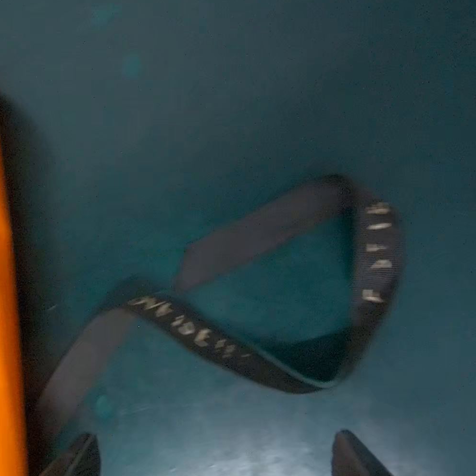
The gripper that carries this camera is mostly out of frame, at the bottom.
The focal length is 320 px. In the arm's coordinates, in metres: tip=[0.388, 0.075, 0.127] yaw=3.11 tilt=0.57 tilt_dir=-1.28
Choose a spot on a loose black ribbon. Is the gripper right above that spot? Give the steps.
Loose black ribbon: pixel (187, 331)
Going straight down, the gripper lands at: (233, 372)
Error right in the picture ≈ -0.028 m
Error up in the picture ≈ 0.021 m
Picture right, in the arm's axes = (cos(yaw), sin(yaw)) = (cos(3.11), sin(3.11)) = (-1.000, 0.032)
Picture up, in the arm's axes = (-sin(yaw), cos(yaw)) = (-0.032, -1.000)
Move = error right × picture right + error up × picture up = -0.028 × (-1.000, 0.032) + 0.021 × (-0.032, -1.000) = (0.027, -0.022) m
Target = tip + move = (0.388, 0.075) + (0.027, -0.022) = (0.415, 0.053) m
Length of the move = √(0.027² + (-0.022)²) = 0.035 m
Lined up (within 0.02 m)? 0.035 ≥ 0.02, so no
